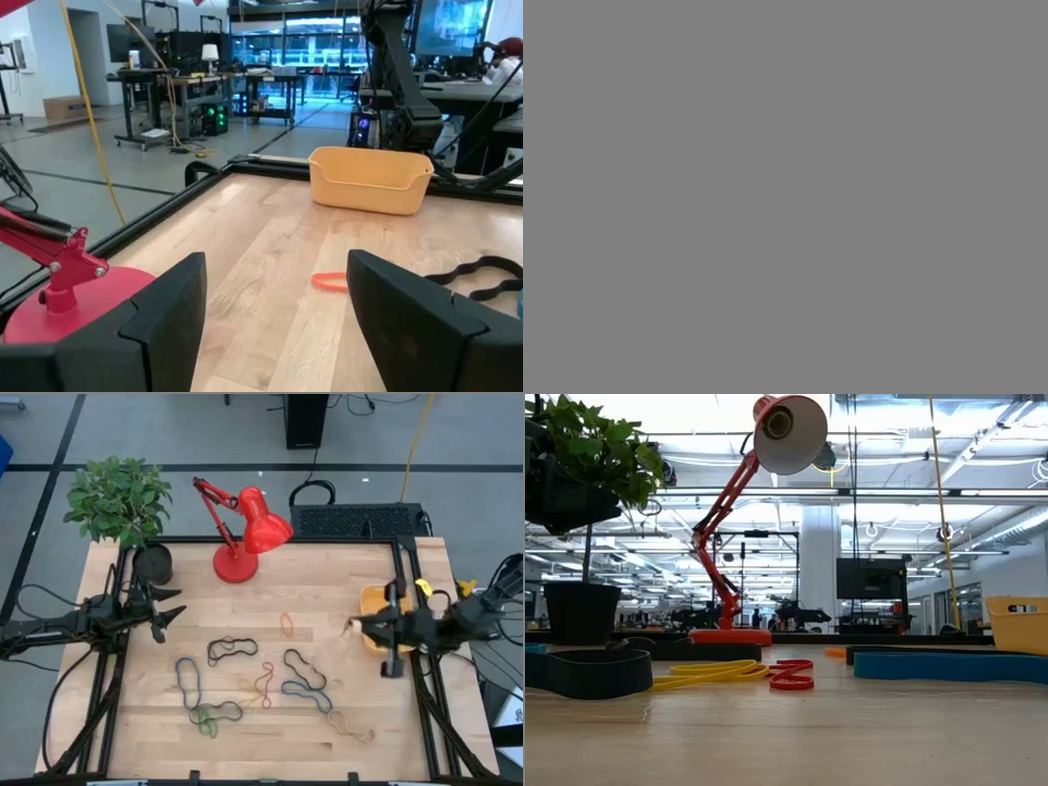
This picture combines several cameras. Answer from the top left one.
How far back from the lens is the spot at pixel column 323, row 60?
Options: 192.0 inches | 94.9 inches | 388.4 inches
192.0 inches
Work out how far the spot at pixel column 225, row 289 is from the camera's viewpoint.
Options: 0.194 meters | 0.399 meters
0.399 meters
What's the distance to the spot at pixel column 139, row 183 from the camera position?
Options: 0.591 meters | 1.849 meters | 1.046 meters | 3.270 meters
3.270 meters
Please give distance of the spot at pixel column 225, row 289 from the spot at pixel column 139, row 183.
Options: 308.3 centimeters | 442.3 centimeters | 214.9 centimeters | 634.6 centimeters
308.3 centimeters
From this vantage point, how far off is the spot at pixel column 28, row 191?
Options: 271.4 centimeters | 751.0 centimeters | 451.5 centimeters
271.4 centimeters
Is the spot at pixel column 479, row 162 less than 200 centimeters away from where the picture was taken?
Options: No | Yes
Yes
